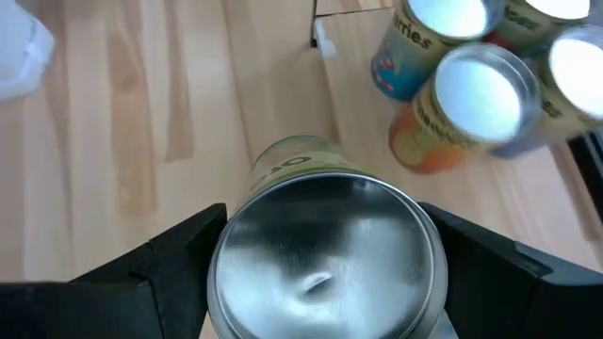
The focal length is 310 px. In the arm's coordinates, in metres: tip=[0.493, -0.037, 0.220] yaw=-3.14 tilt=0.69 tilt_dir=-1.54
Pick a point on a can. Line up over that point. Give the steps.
Can: at (324, 259)
Going straight down, the gripper lands at: (331, 221)
Error right in the picture ≈ -0.004 m
Error up in the picture ≈ -0.013 m
Picture right, in the arm's axes = (cos(yaw), sin(yaw)) = (cos(-3.14), sin(-3.14)) = (-1.000, -0.002)
Picture up, in the arm's axes = (-sin(yaw), cos(yaw)) = (0.002, -1.000)
Move = error right · picture right + error up · picture up = -0.004 · (-1.000, -0.002) + (-0.013) · (0.002, -1.000) = (0.004, 0.013) m
Target = tip + move = (0.493, -0.037) + (0.004, 0.013) = (0.497, -0.024) m
Length of the move = √(0.004² + 0.013²) = 0.014 m
Lined up to begin with (within 0.02 m)? 0.014 < 0.02, so yes
